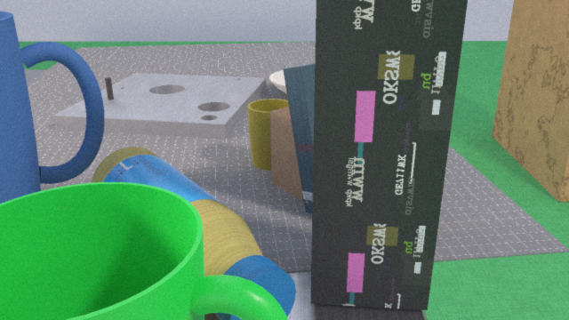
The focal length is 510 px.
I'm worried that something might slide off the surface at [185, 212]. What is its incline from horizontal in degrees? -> approx. 88 degrees
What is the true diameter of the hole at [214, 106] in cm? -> approx. 2.9 centimetres
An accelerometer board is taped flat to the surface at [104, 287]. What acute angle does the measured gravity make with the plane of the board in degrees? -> approx. 5 degrees
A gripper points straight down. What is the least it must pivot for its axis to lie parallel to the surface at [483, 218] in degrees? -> approx. 90 degrees
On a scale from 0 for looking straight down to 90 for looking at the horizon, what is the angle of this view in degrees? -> approx. 67 degrees
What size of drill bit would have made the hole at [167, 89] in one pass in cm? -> approx. 3.6 centimetres
